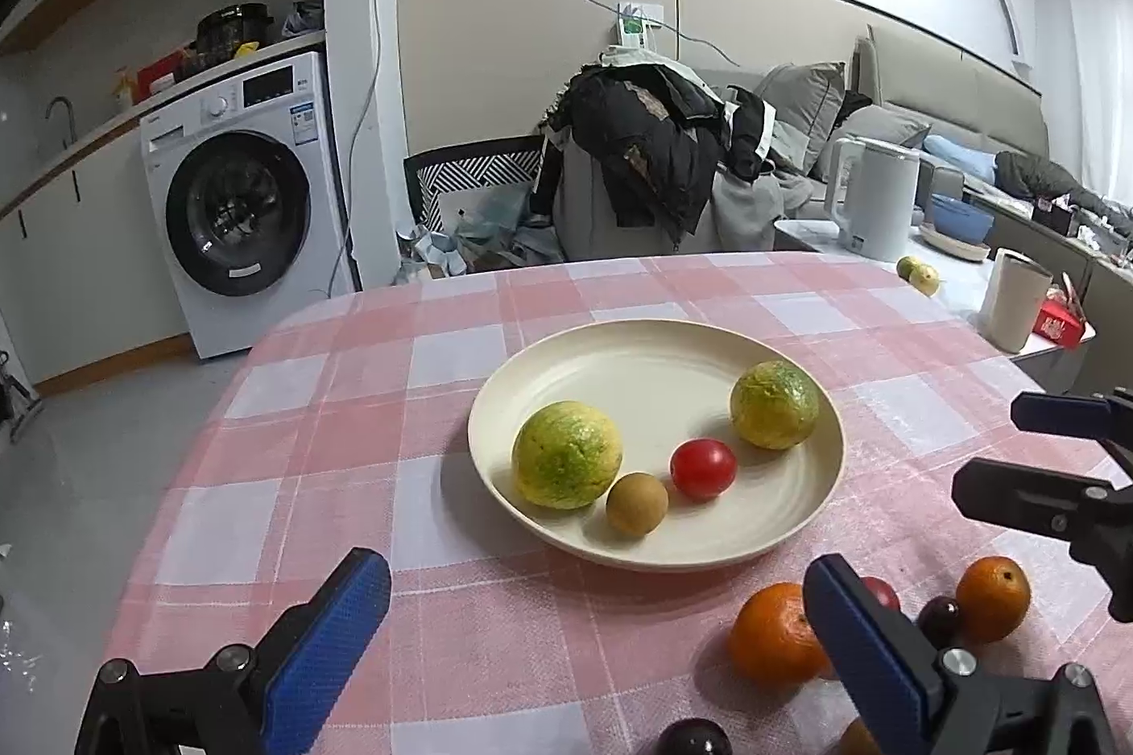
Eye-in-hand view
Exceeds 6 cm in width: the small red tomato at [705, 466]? No
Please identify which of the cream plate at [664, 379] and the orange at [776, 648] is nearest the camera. The orange
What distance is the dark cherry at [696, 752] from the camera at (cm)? Approx. 12.3 cm
